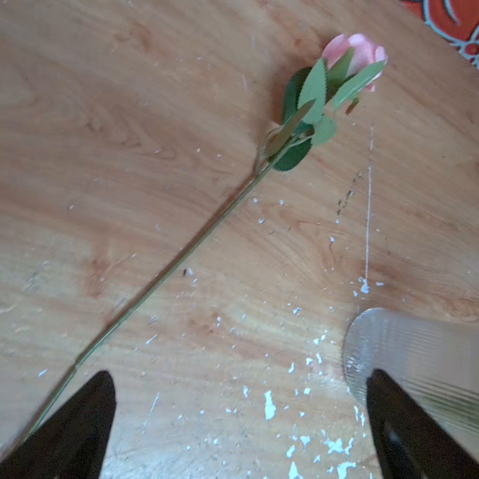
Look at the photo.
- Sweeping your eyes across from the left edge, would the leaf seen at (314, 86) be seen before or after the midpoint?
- after
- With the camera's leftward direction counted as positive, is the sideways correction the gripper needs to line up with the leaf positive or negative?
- negative
